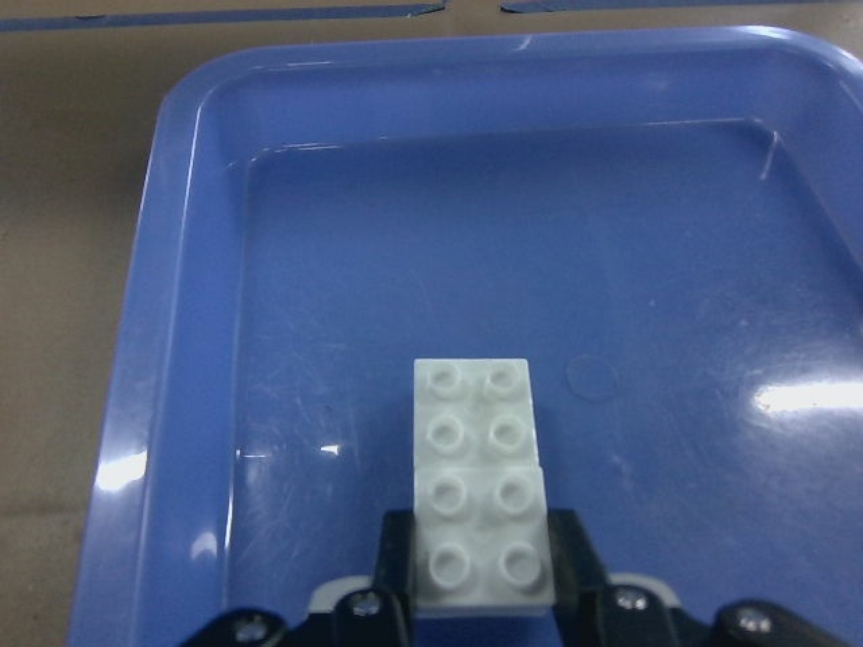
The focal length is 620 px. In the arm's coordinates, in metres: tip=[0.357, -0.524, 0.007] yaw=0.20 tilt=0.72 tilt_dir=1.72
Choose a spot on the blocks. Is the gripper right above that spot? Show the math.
Blocks: pixel (478, 472)
Where the gripper would land: (481, 553)
Error right in the image ≈ -0.001 m
Error up in the image ≈ 0.015 m
Image right, in the arm's axes = (cos(yaw), sin(yaw)) = (cos(0.20), sin(0.20)) = (0.980, 0.199)
Image up, in the arm's axes = (-sin(yaw), cos(yaw)) = (-0.199, 0.980)
Move = error right · image right + error up · image up = -0.001 · (0.980, 0.199) + 0.015 · (-0.199, 0.980) = (-0.004, 0.015) m
Goal = tip + move = (0.357, -0.524) + (-0.004, 0.015) = (0.353, -0.509) m
Length of the move = √((-0.004)² + 0.015²) = 0.016 m
Lined up (within 0.02 m)? 0.016 < 0.02, so yes
